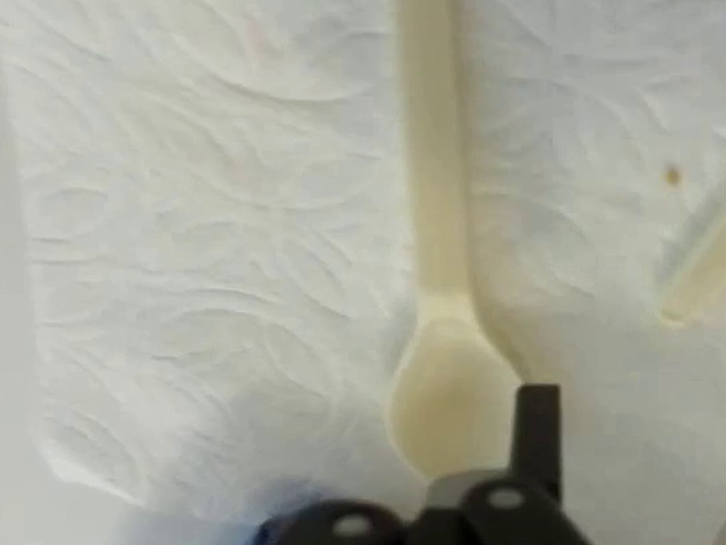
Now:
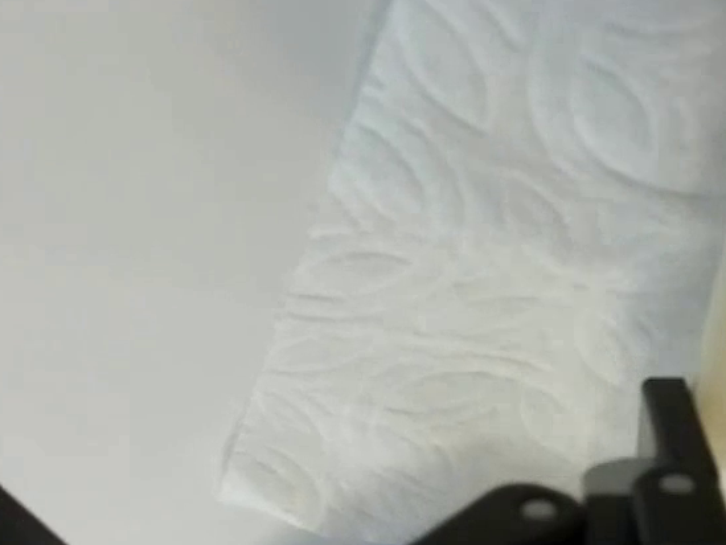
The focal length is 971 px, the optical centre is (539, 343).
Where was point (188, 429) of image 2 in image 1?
[2, 396]
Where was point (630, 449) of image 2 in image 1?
[380, 386]
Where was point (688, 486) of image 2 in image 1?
on the gripper
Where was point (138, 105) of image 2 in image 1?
out of view
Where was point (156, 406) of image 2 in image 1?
out of view
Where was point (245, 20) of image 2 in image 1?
out of view
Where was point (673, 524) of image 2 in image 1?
on the gripper
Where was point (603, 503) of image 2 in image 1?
on the gripper
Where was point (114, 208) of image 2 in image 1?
out of view
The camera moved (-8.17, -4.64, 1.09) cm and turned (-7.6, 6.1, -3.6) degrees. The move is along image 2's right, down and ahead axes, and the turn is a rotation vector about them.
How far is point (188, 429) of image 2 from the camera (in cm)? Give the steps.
Match in image 1: (2, 396)
Lens distortion: small
With the camera's turn undone = (2, 396) rotated by (7.6, -6.1, 3.6) degrees = (-143, 226)
Disparity in x = -143 - 188 = -331 px
Pixels from centre = -143 - 539 = -682 px
Depth = (focal length × move right - pixels from centre × move ahead) / disparity = (971 × (-8.17) - (-682) × 1.09) / (-331) = (-7933.07 - (-743.38)) / (-331) = -7189.69 / (-331) = 21.7 cm
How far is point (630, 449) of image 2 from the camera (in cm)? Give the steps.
Match in image 1: (380, 386)
Lens distortion: small
With the camera's turn undone = (380, 386) rotated by (7.6, -6.1, 3.6) degrees = (272, 243)
Disparity in x = 272 - 630 = -358 px
Pixels from centre = 272 - 539 = -267 px
Depth = (focal length × move right - pixels from centre × move ahead) / disparity = (971 × (-8.17) - (-267) × 1.09) / (-358) = (-7933.07 - (-291.03)) / (-358) = -7642.04 / (-358) = 21.3 cm
